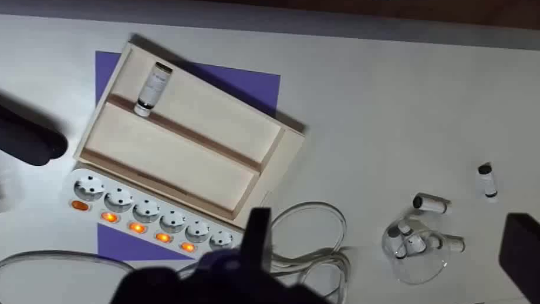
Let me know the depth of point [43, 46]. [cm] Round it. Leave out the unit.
60

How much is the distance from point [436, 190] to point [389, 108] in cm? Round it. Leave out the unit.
20

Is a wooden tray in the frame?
yep

